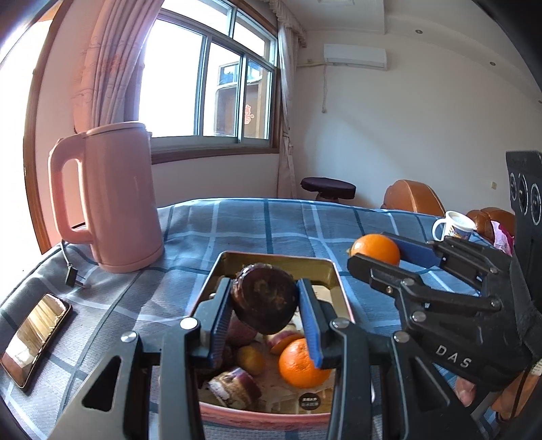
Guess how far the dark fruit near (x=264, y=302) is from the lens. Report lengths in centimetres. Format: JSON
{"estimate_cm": 10}
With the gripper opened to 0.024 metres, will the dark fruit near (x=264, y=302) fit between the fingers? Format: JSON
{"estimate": false}
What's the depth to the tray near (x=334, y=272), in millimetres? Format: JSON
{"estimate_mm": 246}
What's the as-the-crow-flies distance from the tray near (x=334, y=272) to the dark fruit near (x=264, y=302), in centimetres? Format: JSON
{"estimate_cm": 17}
